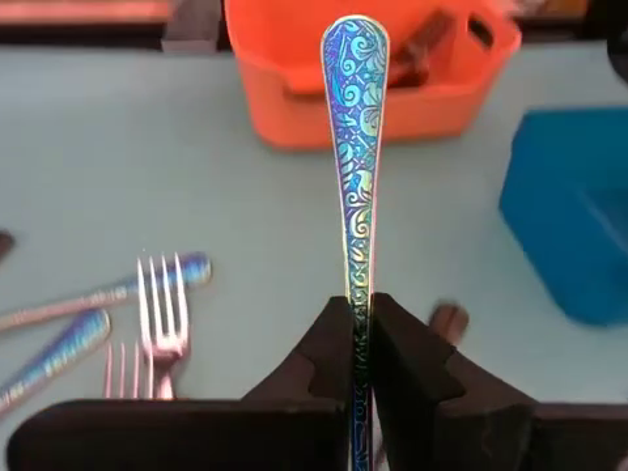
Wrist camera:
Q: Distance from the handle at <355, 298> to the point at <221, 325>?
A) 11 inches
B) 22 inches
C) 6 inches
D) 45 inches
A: C)
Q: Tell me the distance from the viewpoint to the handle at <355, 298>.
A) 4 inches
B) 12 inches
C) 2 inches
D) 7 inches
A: A)
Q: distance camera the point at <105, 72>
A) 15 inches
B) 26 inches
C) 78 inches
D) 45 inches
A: A)
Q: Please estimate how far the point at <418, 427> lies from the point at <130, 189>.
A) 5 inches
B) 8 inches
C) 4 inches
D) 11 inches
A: D)
